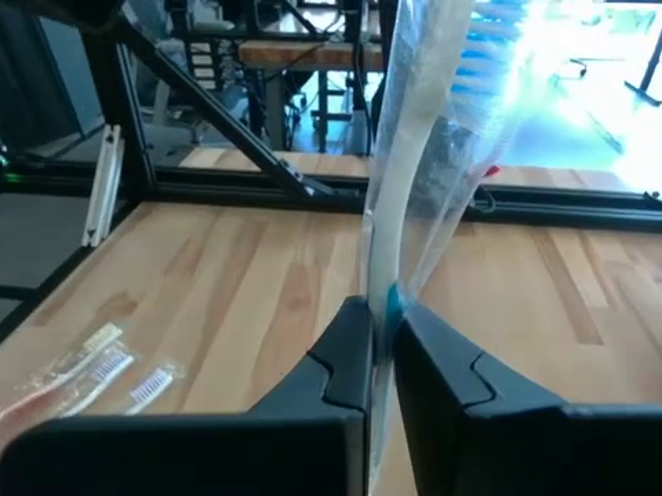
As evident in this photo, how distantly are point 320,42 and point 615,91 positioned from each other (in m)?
3.186

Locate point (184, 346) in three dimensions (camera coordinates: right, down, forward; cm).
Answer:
(-12.6, 8.5, 39.2)

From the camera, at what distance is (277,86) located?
1.532 m

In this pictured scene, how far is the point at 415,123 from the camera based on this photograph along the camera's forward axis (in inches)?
3.85

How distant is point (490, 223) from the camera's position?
54.6 cm

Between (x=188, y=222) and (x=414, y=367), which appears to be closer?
(x=414, y=367)

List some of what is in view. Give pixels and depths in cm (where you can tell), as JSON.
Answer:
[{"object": "handle", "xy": [389, 292], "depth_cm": 9.9}, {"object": "clear wrapper", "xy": [411, 138]}]

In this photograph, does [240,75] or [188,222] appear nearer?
[188,222]

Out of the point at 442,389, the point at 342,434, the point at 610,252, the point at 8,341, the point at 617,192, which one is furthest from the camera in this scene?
the point at 617,192

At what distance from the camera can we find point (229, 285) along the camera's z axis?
45.8 centimetres

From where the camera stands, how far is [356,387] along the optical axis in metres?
0.064

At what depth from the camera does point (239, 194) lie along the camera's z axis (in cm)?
58.2

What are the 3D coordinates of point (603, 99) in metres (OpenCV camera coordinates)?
(2.098, -1.141, 3.355)

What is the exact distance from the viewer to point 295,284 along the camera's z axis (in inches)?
18.07

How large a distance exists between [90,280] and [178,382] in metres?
0.180

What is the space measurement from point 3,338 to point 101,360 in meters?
0.107

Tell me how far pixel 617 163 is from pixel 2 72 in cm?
348.9

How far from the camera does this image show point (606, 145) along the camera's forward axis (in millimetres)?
2640
